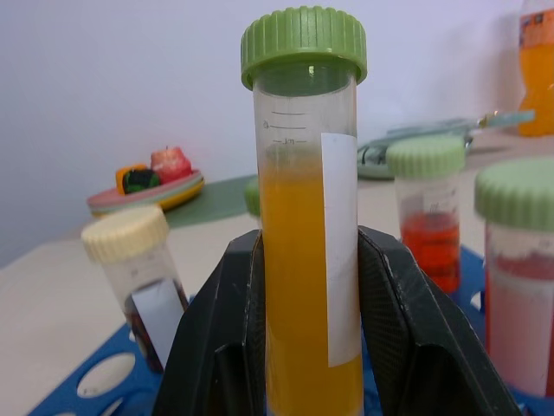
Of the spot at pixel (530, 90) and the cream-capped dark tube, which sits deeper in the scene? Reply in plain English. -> The spot at pixel (530, 90) is deeper.
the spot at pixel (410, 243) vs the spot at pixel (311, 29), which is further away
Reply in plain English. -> It's the spot at pixel (410, 243).
